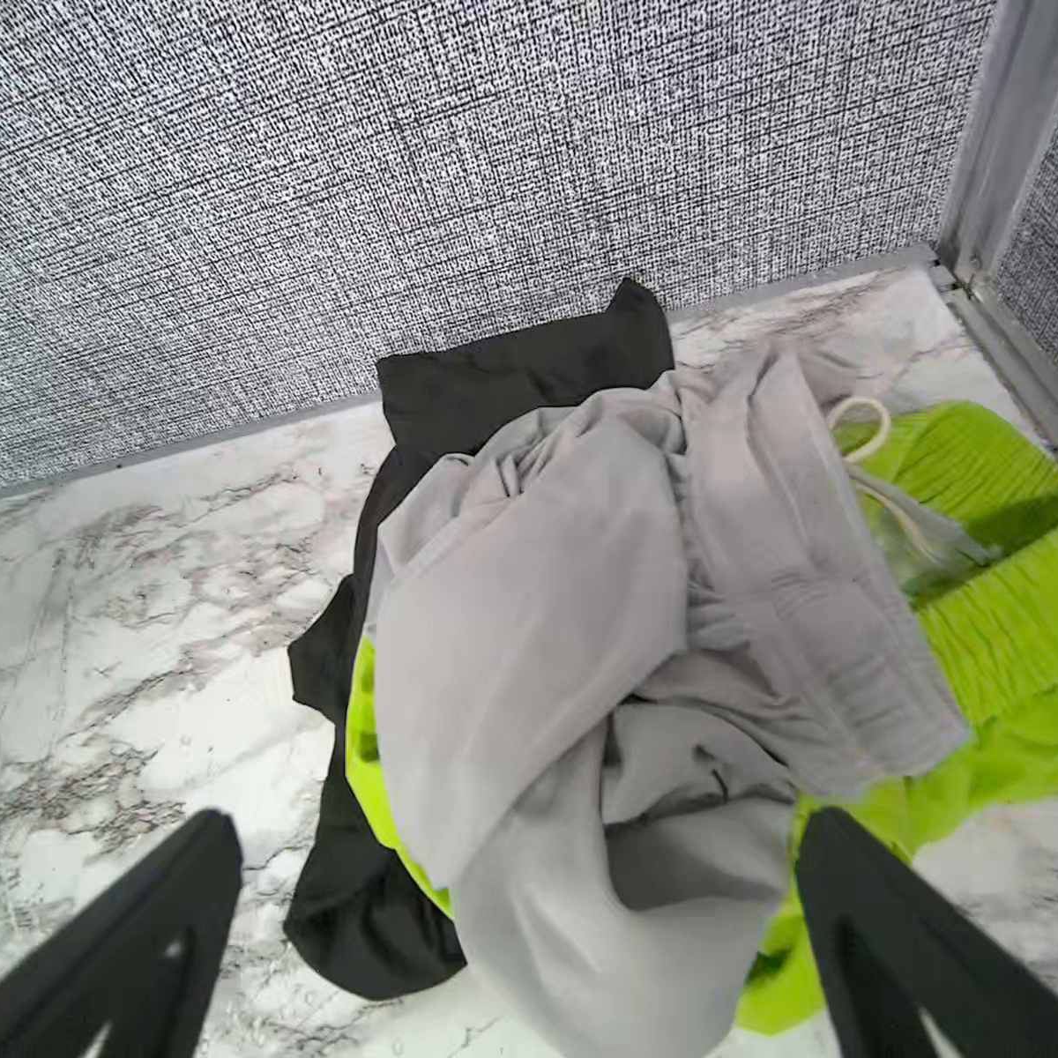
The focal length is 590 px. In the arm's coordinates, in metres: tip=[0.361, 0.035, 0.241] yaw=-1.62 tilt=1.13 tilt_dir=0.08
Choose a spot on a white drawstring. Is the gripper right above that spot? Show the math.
White drawstring: pixel (865, 429)
Spot straight below the gripper: (605, 905)
Gap right in the image: about 0.133 m
Gap up in the image: about 0.178 m
Image right, in the arm's axes = (cos(yaw), sin(yaw)) = (cos(-1.62), sin(-1.62)) = (-0.049, -0.999)
Image up, in the arm's axes = (-sin(yaw), cos(yaw)) = (0.999, -0.049)
Move = gap right * image right + gap up * image up = 0.133 * (-0.049, -0.999) + 0.178 * (0.999, -0.049) = (0.171, -0.142) m
New position = tip + move = (0.361, 0.035) + (0.171, -0.142) = (0.532, -0.107) m
Distance to move = sqrt(0.171^2 + (-0.142)^2) = 0.222 m
Lined up (within 0.02 m)? 0.222 >= 0.02, so no
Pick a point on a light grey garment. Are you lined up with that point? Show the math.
Light grey garment: pixel (569, 597)
Spot straight below the gripper: (605, 905)
Gap right in the image: about -0.003 m
Gap up in the image: about 0.089 m
Image right, in the arm's axes = (cos(yaw), sin(yaw)) = (cos(-1.62), sin(-1.62)) = (-0.049, -0.999)
Image up, in the arm's axes = (-sin(yaw), cos(yaw)) = (0.999, -0.049)
Move = gap right * image right + gap up * image up = -0.003 * (-0.049, -0.999) + 0.089 * (0.999, -0.049) = (0.089, -0.001) m
New position = tip + move = (0.361, 0.035) + (0.089, -0.001) = (0.450, 0.034) m
Distance to move = sqrt(0.089^2 + (-0.001)^2) = 0.089 m
Lined up (within 0.02 m)? 0.089 >= 0.02, so no
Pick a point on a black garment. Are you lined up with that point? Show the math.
Black garment: pixel (503, 376)
Spot straight below the gripper: (605, 905)
Gap right in the image: about -0.071 m
Gap up in the image: about 0.360 m
Image right, in the arm's axes = (cos(yaw), sin(yaw)) = (cos(-1.62), sin(-1.62)) = (-0.049, -0.999)
Image up, in the arm's axes = (-sin(yaw), cos(yaw)) = (0.999, -0.049)
Move = gap right * image right + gap up * image up = -0.071 * (-0.049, -0.999) + 0.360 * (0.999, -0.049) = (0.363, 0.053) m
New position = tip + move = (0.361, 0.035) + (0.363, 0.053) = (0.724, 0.088) m
Distance to move = sqrt(0.363^2 + 0.053^2) = 0.367 m
Lined up (within 0.02 m)? 0.367 >= 0.02, so no
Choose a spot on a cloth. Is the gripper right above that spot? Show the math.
Cloth: pixel (1002, 566)
Spot straight below the gripper: (605, 905)
Gap right in the image: about 0.168 m
Gap up in the image: about 0.111 m
Image right, in the arm's axes = (cos(yaw), sin(yaw)) = (cos(-1.62), sin(-1.62)) = (-0.049, -0.999)
Image up, in the arm's axes = (-sin(yaw), cos(yaw)) = (0.999, -0.049)
Move = gap right * image right + gap up * image up = 0.168 * (-0.049, -0.999) + 0.111 * (0.999, -0.049) = (0.103, -0.173) m
New position = tip + move = (0.361, 0.035) + (0.103, -0.173) = (0.464, -0.138) m
Distance to move = sqrt(0.103^2 + (-0.173)^2) = 0.201 m
Lined up (within 0.02 m)? 0.201 >= 0.02, so no
